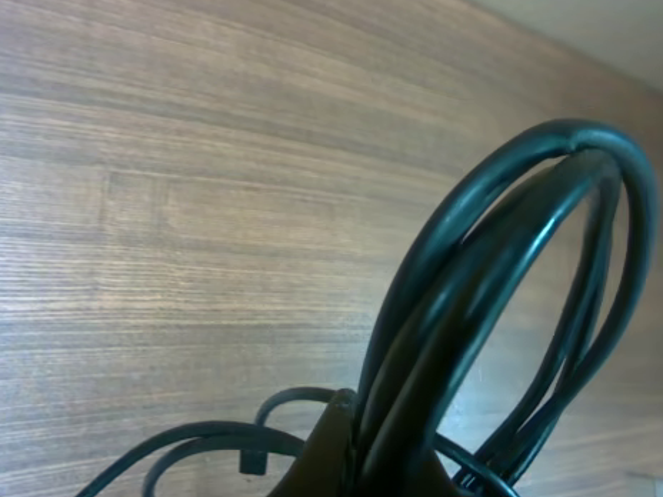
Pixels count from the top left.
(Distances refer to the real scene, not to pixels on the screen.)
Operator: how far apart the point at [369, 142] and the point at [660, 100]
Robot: Approximately 59.5 cm.
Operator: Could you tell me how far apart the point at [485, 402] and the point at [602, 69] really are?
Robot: Approximately 53.0 cm.
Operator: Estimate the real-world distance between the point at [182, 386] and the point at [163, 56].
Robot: Approximately 24.3 cm.
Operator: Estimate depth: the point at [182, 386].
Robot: Approximately 31.7 cm.
